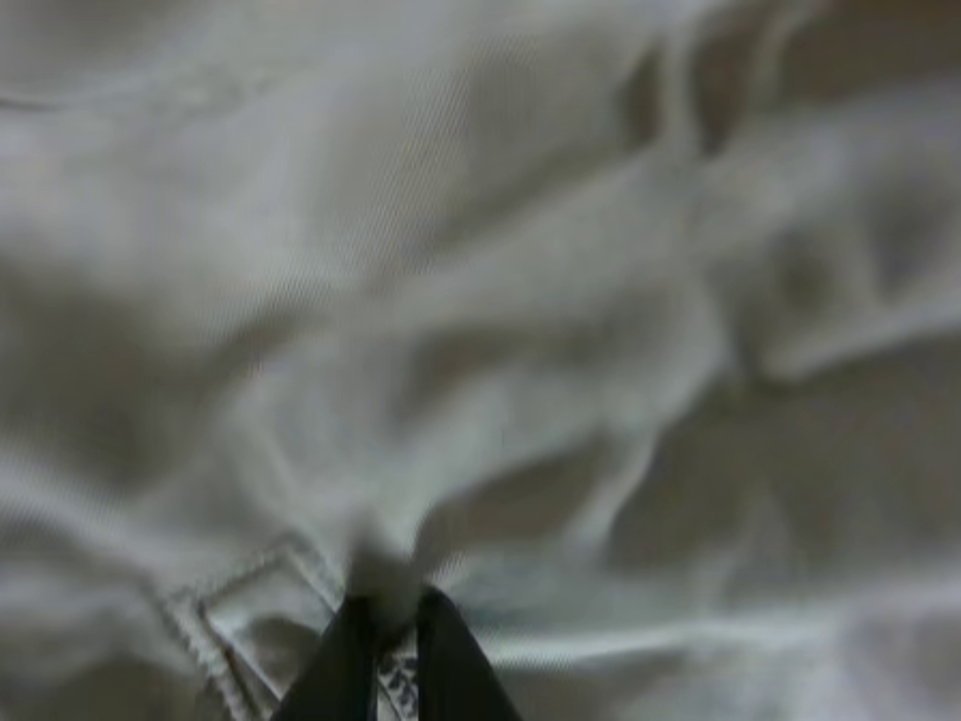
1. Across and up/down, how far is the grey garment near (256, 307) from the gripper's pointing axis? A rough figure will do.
left: 2 centimeters, up: 4 centimeters
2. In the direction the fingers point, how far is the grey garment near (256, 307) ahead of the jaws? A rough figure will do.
2 centimeters
